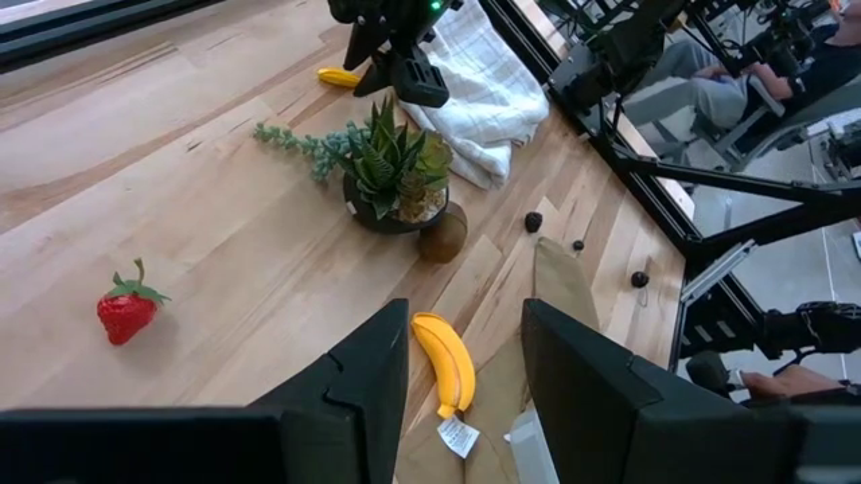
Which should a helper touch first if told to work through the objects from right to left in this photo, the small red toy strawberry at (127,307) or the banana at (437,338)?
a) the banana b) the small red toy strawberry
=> a
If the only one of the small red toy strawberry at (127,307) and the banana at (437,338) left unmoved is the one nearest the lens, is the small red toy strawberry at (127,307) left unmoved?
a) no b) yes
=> b
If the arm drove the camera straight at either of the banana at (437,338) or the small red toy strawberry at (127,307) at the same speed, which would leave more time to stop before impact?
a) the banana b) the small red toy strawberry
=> a
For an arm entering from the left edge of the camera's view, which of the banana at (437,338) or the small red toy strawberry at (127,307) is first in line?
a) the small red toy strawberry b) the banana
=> a
